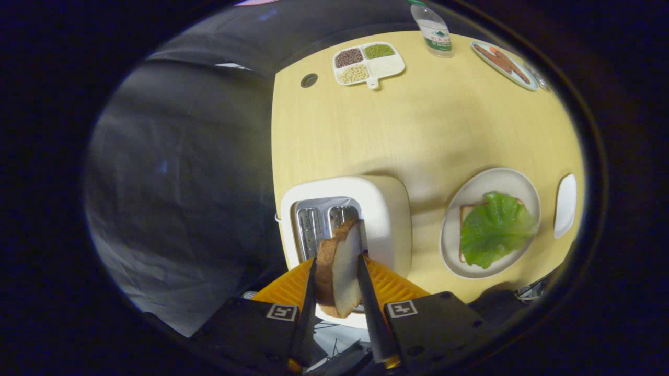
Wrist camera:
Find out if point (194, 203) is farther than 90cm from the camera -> no
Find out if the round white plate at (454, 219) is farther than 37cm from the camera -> no
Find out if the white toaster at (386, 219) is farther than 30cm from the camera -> no
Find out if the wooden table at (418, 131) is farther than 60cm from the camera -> no
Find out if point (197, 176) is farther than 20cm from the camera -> yes
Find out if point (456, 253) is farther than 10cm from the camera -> yes
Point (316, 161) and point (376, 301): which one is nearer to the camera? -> point (376, 301)
